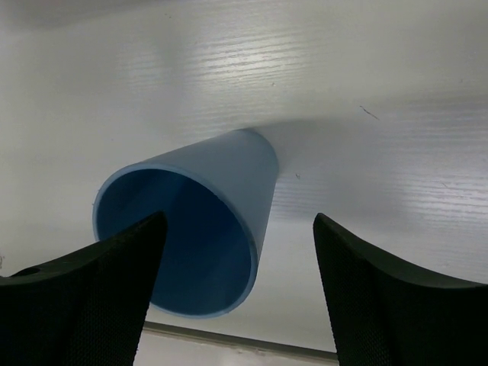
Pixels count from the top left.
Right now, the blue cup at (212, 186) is 33 mm from the gripper tips.
